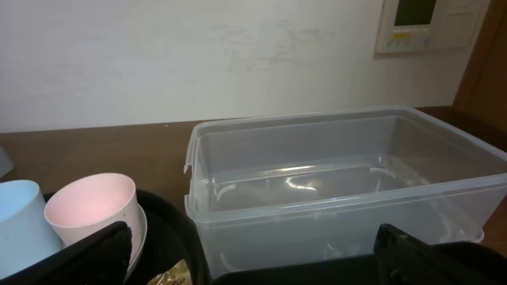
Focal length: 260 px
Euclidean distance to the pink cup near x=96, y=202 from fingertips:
23.8 centimeters
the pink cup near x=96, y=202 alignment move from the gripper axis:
left 16.3 centimeters / down 9.8 centimeters
